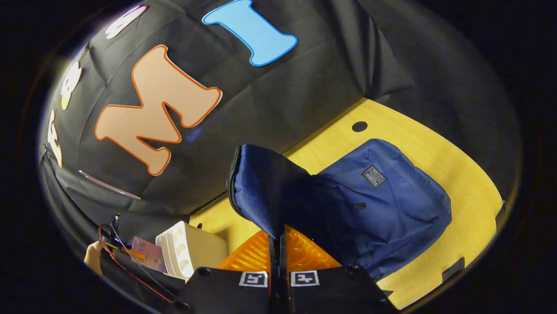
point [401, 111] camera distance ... 474 millimetres.
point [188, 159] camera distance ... 453 millimetres.
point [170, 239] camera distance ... 388 millimetres.
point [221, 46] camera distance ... 317 millimetres.
